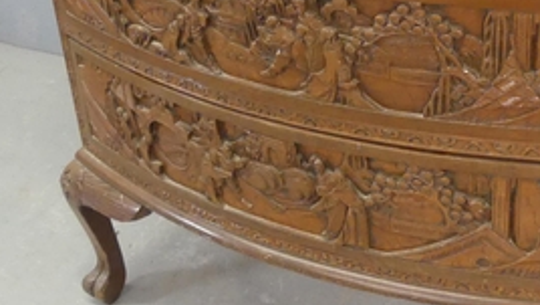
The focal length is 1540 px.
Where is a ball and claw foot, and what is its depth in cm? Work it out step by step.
Position in the image: (99, 227)
Endpoints: (77, 160), (111, 303)
Size in pixels = √((111 - 77)² + (303 - 160)²) = 147 px
Actual size ≈ 23.0 cm
Distance = focal length × actual size / size in pixels = 1540 × 23.0 / 147 = 241.0 cm
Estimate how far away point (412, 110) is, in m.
1.929
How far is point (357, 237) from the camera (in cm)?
205.8
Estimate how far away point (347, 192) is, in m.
2.022
